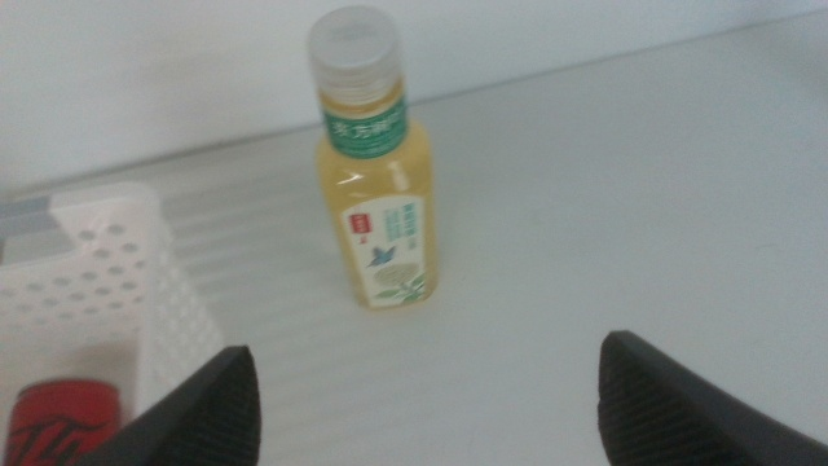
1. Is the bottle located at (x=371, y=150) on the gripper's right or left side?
Left!
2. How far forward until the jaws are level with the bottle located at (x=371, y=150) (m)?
Approx. 0.171 metres.
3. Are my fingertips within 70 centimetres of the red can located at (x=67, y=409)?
Yes
